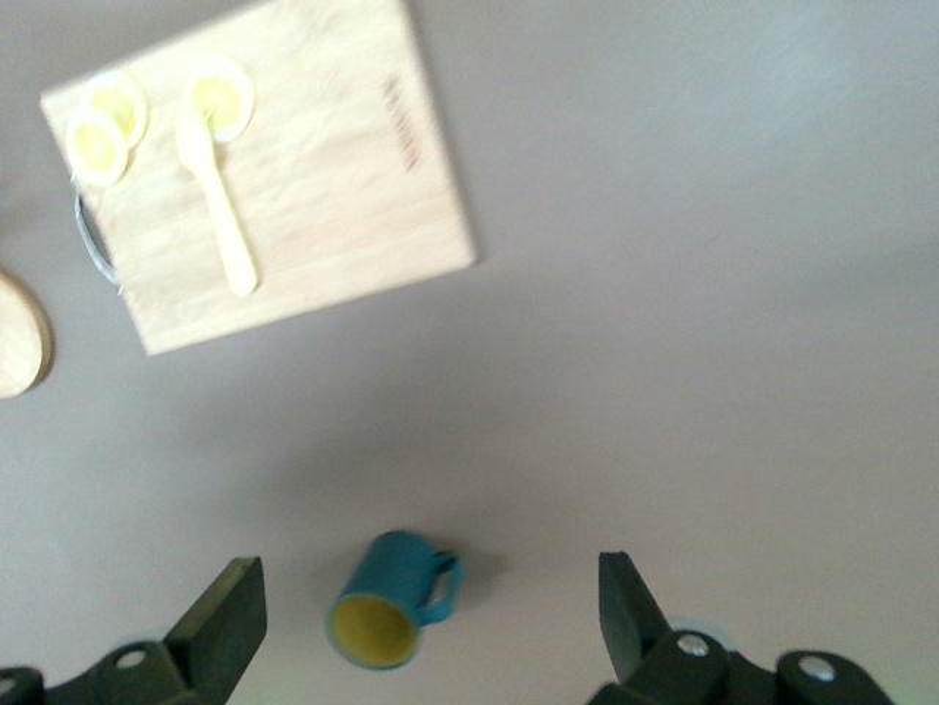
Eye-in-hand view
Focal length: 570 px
Hand cam up/down from the gripper's centerline for the dark teal cup at (x=383, y=608):
Down
the small handle at (x=435, y=613) gripper-relative location:
Left 2 centimetres, down 20 centimetres, forward 30 centimetres
the dark teal cup at (x=383, y=608) depth (from camera):
51 centimetres
the dark teal cup at (x=383, y=608) left/right of gripper:
Left
